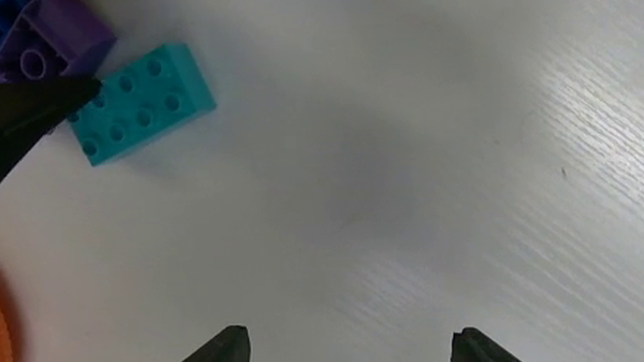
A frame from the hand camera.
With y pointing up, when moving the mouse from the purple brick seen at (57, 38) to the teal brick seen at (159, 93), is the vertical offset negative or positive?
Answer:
negative
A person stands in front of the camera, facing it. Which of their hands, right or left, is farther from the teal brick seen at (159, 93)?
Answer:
left
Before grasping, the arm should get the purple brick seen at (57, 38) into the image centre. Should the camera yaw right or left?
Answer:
left
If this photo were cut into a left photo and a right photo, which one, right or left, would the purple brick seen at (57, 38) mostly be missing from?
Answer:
right
